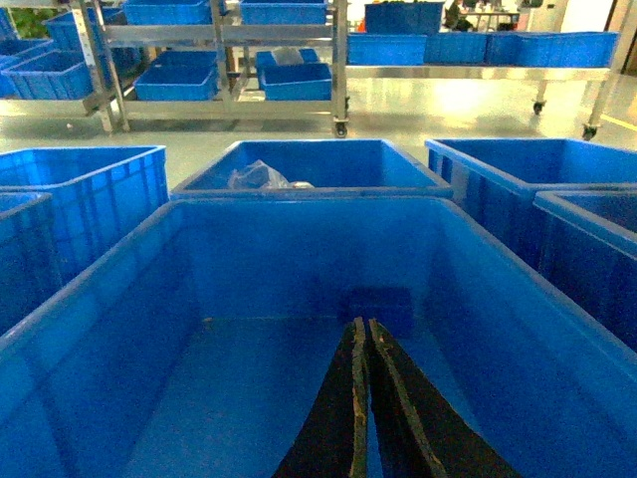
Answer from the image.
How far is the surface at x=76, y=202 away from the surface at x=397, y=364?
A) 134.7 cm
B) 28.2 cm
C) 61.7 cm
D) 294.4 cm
C
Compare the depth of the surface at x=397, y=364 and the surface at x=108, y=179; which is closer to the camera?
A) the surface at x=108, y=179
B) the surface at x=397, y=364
B
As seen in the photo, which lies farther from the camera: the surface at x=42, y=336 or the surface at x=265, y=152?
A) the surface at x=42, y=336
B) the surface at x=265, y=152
B
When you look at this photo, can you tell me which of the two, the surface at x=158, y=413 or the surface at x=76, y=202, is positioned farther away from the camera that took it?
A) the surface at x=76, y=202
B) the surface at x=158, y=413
A
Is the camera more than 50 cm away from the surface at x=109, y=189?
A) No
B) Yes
B
